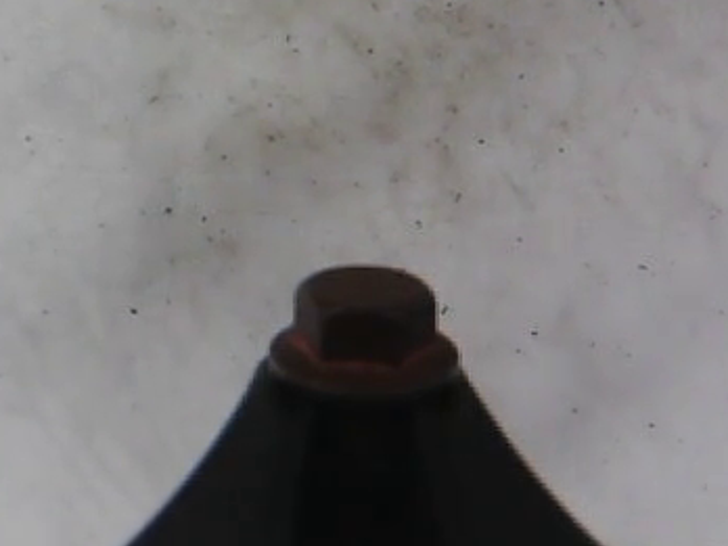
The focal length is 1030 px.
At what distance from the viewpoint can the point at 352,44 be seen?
0.815ft

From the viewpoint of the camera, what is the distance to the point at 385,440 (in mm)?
105

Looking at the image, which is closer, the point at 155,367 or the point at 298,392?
the point at 298,392

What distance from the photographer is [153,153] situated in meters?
0.242

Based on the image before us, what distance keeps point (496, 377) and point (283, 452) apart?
161 mm

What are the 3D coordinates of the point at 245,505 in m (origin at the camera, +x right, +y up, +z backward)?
(-0.010, -0.018, -0.086)

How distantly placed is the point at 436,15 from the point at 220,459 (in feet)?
0.588

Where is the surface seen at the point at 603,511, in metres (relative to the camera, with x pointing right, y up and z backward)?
(0.056, -0.055, -0.254)

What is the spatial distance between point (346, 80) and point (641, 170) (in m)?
0.077

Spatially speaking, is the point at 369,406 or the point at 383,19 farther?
the point at 383,19

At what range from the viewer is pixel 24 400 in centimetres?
23.7

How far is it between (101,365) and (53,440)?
0.019 metres

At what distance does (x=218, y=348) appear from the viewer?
0.243 meters

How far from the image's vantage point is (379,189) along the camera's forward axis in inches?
9.78

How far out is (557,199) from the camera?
10.00 inches

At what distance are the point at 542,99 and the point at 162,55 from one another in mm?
94

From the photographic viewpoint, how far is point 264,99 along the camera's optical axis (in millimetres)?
245

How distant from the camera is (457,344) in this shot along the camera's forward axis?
0.250 metres

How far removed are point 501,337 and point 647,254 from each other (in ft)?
0.138

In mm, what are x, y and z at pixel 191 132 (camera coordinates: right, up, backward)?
(-41, 33, -243)
